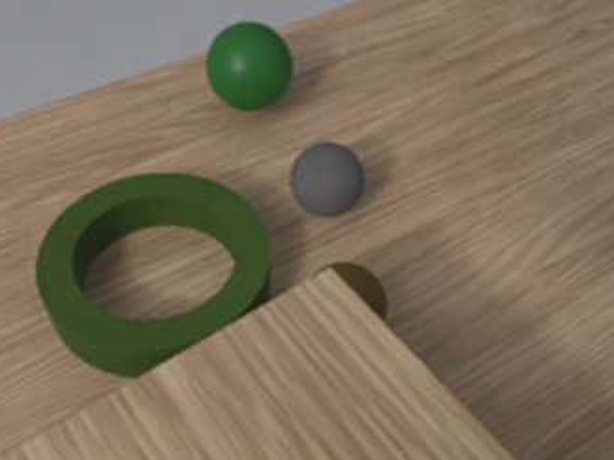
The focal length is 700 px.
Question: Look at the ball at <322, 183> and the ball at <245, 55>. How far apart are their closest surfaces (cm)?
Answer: 5.3 cm

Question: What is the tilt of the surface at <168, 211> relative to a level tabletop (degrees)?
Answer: 90 deg

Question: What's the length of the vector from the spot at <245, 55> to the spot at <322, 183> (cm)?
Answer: 9.7 cm

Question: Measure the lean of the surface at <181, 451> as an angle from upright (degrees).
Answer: 90 deg

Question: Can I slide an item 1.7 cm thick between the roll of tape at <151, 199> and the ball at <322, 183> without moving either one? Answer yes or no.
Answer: Yes

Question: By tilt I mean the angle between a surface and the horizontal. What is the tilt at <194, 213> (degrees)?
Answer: 90 deg

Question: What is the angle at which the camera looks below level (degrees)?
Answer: 49 deg

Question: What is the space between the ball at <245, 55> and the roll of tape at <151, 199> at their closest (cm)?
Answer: 6.8 cm

